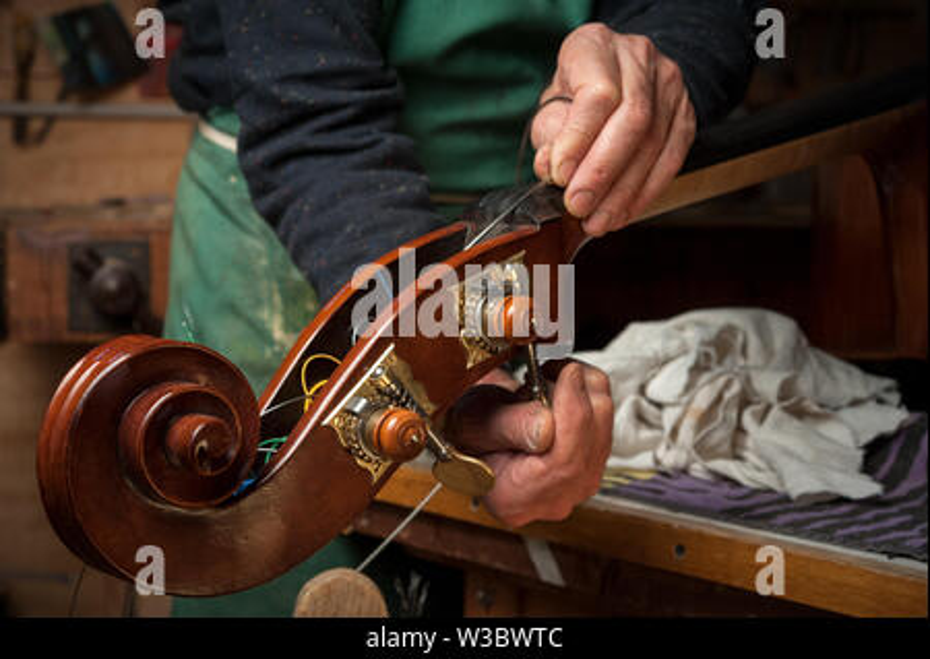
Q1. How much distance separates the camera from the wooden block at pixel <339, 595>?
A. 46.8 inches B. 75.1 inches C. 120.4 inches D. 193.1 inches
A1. A.

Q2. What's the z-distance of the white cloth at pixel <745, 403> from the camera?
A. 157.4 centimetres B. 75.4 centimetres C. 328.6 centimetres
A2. A.

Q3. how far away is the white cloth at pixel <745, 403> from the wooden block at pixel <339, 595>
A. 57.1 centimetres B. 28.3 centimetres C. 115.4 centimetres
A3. A.

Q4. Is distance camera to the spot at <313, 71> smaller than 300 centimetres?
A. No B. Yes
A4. B.

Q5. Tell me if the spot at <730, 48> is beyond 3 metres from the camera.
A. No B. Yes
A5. A.

